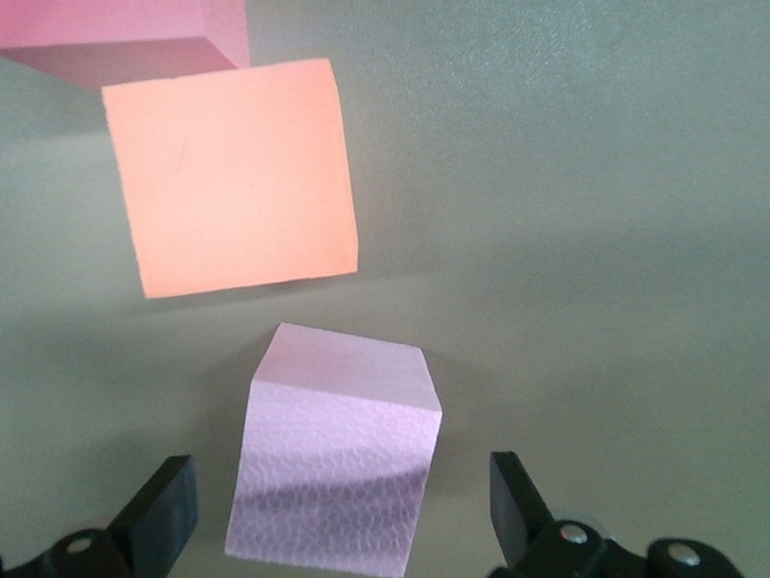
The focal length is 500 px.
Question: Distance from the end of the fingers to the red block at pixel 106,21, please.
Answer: 14.5 cm, roughly.

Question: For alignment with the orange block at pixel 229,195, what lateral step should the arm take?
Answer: 3.1 cm left or so.

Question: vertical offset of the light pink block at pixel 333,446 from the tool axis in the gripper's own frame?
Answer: Offset is 1.0 cm up.

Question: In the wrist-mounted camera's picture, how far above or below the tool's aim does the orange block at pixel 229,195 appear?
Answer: Around 8.5 cm up, I think.

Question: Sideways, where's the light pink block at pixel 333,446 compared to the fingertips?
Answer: About 0.3 cm left.

